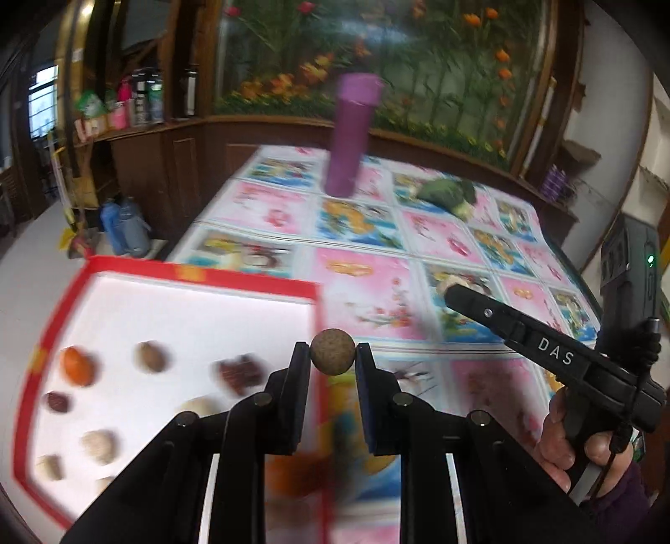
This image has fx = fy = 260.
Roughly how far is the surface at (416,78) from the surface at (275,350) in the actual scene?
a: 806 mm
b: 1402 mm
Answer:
b
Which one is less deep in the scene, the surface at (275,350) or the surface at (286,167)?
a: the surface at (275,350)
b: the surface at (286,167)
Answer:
a
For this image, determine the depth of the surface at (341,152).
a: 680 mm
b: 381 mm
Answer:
b
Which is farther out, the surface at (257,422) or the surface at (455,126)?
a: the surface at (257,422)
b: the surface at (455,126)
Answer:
b
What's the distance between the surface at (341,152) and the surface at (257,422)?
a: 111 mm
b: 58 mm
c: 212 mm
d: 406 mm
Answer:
d
